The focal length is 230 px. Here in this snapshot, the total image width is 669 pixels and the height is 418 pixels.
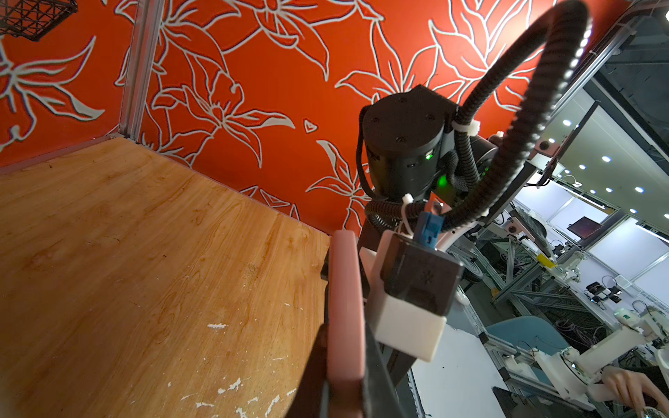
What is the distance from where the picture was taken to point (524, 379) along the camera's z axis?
0.704 m

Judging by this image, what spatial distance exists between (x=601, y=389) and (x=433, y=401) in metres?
0.574

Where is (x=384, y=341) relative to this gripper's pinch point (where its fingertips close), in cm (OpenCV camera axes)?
(2.3, 1.4, 1.9)

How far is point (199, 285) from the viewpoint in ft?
1.408

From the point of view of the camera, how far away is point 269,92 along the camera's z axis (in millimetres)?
651

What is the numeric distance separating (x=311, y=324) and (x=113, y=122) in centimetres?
70.3

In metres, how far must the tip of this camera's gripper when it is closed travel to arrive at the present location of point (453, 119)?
0.157

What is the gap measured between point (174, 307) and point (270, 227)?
301mm

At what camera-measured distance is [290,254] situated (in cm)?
61.7

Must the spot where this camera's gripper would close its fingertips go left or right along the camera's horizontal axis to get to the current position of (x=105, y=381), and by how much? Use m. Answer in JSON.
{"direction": "left", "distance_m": 0.280}

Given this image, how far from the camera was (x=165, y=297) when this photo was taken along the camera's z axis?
0.384m

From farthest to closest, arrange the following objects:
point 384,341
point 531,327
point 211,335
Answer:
point 531,327, point 211,335, point 384,341

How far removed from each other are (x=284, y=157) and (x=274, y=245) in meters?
0.267

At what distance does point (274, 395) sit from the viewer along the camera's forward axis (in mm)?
361

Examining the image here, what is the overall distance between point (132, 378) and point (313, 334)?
281mm

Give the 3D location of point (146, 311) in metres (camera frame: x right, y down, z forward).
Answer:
(-0.290, 0.156, 0.355)

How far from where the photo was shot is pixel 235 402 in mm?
330

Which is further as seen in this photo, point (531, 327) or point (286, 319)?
point (531, 327)

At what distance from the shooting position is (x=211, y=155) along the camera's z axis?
0.722 metres

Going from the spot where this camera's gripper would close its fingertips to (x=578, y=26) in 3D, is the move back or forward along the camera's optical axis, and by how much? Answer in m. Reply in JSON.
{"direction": "back", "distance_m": 0.019}

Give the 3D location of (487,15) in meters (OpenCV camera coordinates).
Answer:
(0.374, -0.439, 0.586)

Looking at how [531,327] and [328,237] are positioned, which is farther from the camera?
[531,327]

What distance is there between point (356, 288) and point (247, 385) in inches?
15.10

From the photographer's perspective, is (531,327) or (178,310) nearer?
(178,310)

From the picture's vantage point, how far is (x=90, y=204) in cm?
43.3

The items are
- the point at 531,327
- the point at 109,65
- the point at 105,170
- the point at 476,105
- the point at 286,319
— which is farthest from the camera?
the point at 531,327

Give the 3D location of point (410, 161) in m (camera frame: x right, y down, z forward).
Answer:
(0.053, -0.028, 0.171)
